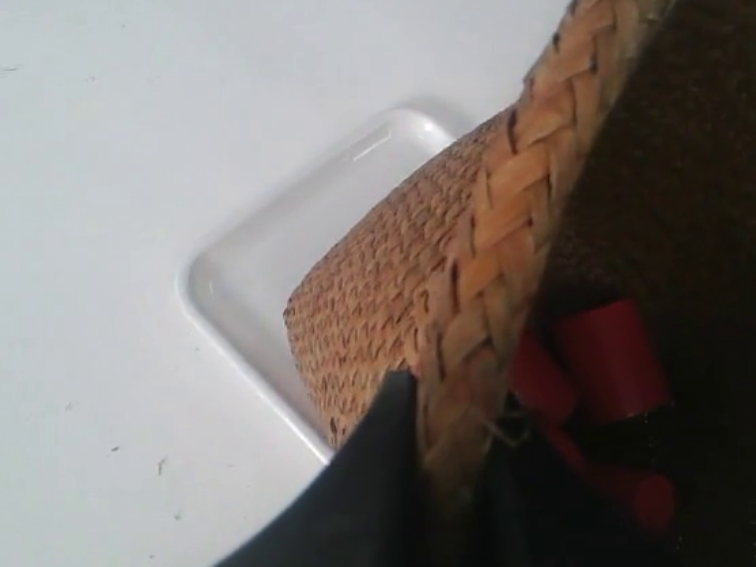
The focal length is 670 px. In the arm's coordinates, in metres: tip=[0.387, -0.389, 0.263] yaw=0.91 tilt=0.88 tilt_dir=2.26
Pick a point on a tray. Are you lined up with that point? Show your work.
Tray: at (259, 271)
Where the gripper would land if it went straight down: (302, 537)
Offset right in the image ~ -0.037 m
Offset up in the image ~ 0.129 m
Image right, in the arm's axes = (cos(yaw), sin(yaw)) = (cos(0.91), sin(0.91)) = (0.614, 0.790)
Image up, in the arm's axes = (-sin(yaw), cos(yaw)) = (-0.790, 0.614)
Move = offset right * image right + offset up * image up = -0.037 * (0.614, 0.790) + 0.129 * (-0.790, 0.614) = (-0.125, 0.050) m
Target = tip + move = (0.387, -0.389) + (-0.125, 0.050) = (0.262, -0.339) m
Distance to move = sqrt((-0.125)**2 + 0.050**2) = 0.135 m
Lined up (within 0.02 m)? 0.135 >= 0.02, so no
